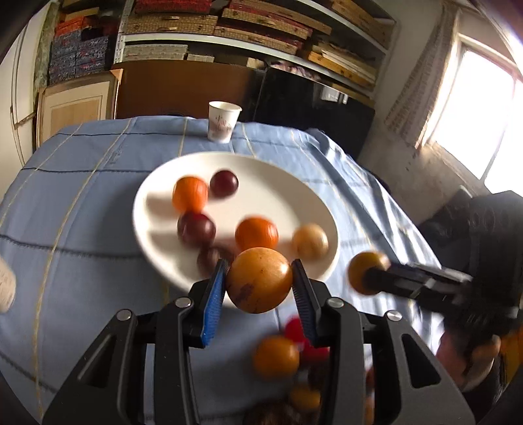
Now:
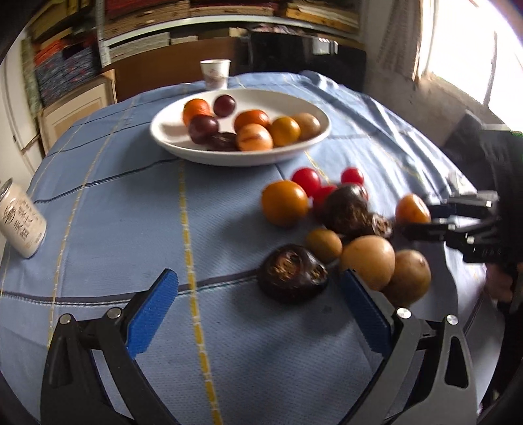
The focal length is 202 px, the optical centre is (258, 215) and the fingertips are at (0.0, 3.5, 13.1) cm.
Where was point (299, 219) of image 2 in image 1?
[286, 375]
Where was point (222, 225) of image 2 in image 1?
[208, 365]
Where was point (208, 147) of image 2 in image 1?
[197, 257]
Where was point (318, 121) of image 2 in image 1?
[326, 237]
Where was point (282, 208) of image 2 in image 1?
[274, 370]
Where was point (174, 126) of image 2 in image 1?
[161, 199]
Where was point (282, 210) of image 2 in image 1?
[274, 371]
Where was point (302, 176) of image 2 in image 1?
[297, 328]
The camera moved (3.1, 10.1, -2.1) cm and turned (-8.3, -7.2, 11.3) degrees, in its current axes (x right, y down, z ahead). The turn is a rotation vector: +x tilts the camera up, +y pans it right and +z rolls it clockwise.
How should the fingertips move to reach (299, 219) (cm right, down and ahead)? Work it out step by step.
Same point in image 1: (286, 375)
Lens distortion: too large to triangulate
Estimated depth ≈ 16.1 cm
Right of the camera = (x - centre x) * depth / focal length = (299 - 258) * 16.1 / 202 = 3.3 cm
Down from the camera = (y - centre y) * depth / focal length = (219 - 215) * 16.1 / 202 = 0.3 cm
Offset = (right, down, depth) - fingertips = (3.3, 0.3, 16.1) - (0.0, 3.5, 13.1) = (3.3, -3.2, 3.0) cm
Between the fingers? no
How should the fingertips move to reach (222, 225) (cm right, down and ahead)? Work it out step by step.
Same point in image 1: (208, 365)
Lens distortion: too large to triangulate
Estimated depth ≈ 17.2 cm
Right of the camera = (x - centre x) * depth / focal length = (222 - 258) * 17.2 / 202 = -3.1 cm
Down from the camera = (y - centre y) * depth / focal length = (225 - 215) * 17.2 / 202 = 0.9 cm
Offset = (right, down, depth) - fingertips = (-3.1, 0.9, 17.2) - (0.0, 3.5, 13.1) = (-3.1, -2.6, 4.1) cm
Between the fingers? no
